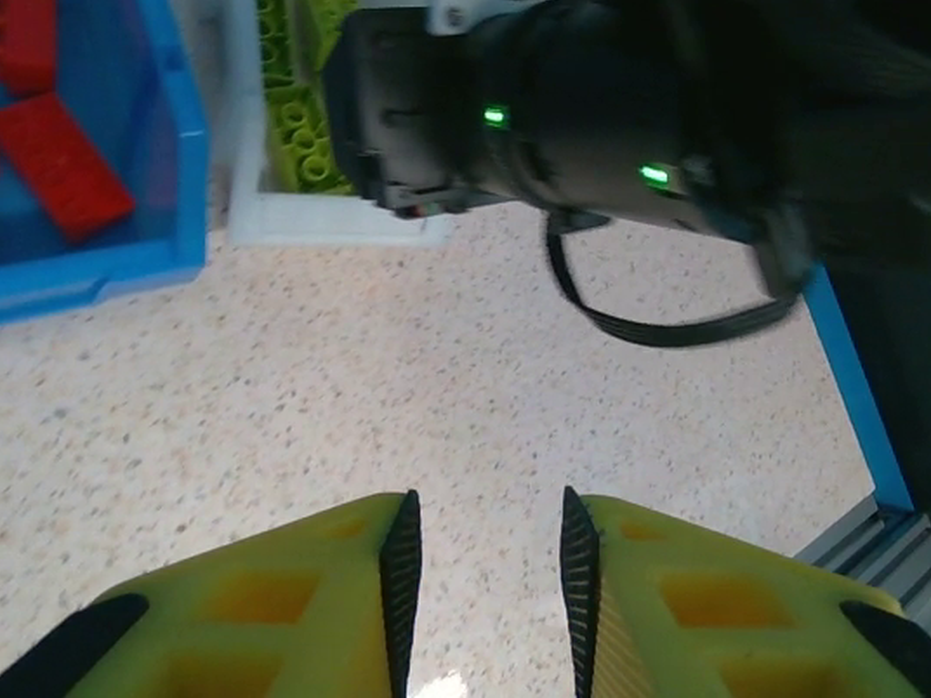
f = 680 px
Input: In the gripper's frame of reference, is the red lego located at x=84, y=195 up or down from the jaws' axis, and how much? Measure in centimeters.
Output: 3.1 down
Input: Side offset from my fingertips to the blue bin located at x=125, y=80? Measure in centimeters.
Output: 16.2 to the left
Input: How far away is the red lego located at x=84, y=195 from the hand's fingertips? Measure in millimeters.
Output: 289
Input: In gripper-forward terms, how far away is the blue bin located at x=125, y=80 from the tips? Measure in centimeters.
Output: 23.1
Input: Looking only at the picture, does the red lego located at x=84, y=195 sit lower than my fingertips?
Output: no
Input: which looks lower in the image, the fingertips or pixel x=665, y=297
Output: the fingertips
